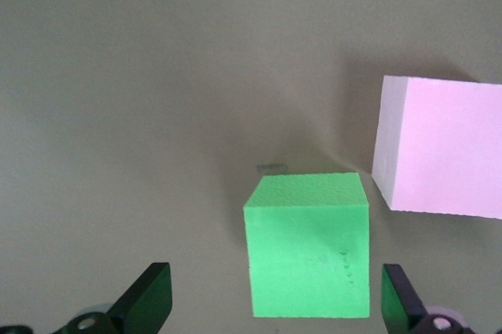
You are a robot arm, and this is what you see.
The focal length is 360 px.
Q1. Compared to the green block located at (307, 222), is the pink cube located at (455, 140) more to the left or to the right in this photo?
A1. right

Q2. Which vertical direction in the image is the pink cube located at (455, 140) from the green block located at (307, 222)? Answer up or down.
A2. up

